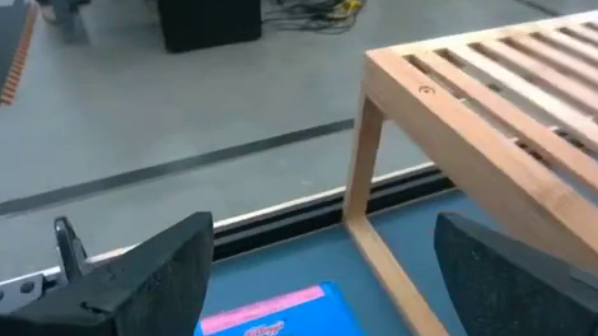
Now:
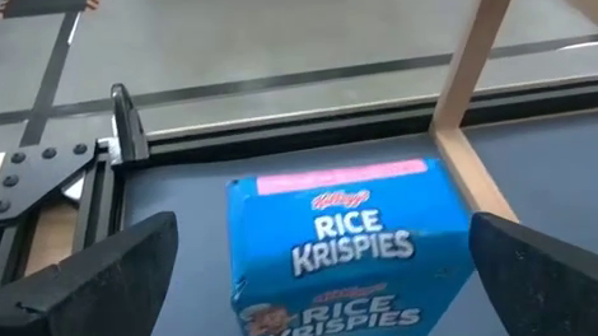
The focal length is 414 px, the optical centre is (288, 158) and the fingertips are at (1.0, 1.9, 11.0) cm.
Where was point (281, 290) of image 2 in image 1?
out of view
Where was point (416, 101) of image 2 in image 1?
[327, 197]
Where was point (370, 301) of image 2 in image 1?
out of view
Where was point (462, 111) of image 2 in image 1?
[365, 203]
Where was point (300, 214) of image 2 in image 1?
out of view
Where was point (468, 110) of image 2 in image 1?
[370, 200]
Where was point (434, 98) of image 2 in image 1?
[341, 193]
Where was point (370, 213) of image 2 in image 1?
out of view
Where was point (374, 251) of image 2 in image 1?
out of view
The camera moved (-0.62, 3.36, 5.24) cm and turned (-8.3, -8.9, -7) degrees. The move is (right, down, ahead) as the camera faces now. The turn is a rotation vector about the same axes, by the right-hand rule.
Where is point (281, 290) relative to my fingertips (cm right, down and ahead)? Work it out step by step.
Match in image 1: out of view, so can't triangulate
Estimated depth: about 11.9 cm
Right of the camera = (x - centre x) * depth / focal length = (281 - 288) * 11.9 / 414 = -0.2 cm
Down from the camera = (y - centre y) * depth / focal length = (290 - 158) * 11.9 / 414 = 3.8 cm
Offset = (right, down, depth) - fingertips = (-0.2, 3.8, 11.9) - (1.0, 1.9, 11.0) = (-1.2, 1.9, 0.9) cm
Between the fingers? no
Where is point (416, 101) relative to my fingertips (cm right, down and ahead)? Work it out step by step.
Match in image 1: (327, 197)
Lens distortion: small
Without the rotation = (327, 197) rotated by (8.3, 8.9, 7) degrees = (392, 146)
Disparity in y = 146 - 101 = 45 px
Pixels from centre = 146 - 158 = -12 px
Depth = (focal length * move down - pixels from centre * move ahead) / disparity = (414 * 3.36 - (-12) * 5.24) / 45 = (1391.04 - (-62.88)) / 45 = 1453.92 / 45 = 32.3 cm
Right of the camera = (x - centre x) * depth / focal length = (416 - 288) * 32.3 / 414 = 10.0 cm
Down from the camera = (y - centre y) * depth / focal length = (101 - 158) * 32.3 / 414 = -4.4 cm
Offset = (right, down, depth) - fingertips = (10.0, -4.4, 32.3) - (1.0, 1.9, 11.0) = (9.0, -6.3, 21.3) cm
Between the fingers? no
